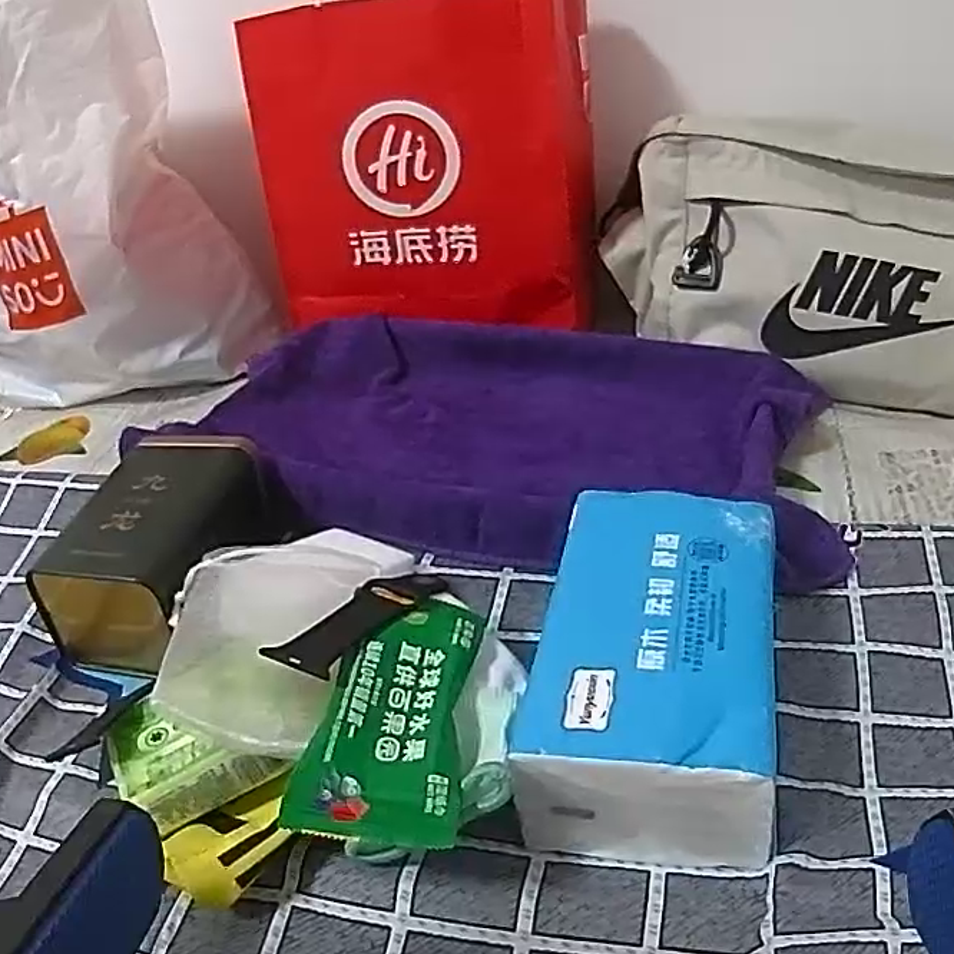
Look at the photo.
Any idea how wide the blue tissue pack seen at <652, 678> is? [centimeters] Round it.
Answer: 8 cm
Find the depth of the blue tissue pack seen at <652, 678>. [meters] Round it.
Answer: 0.30 m
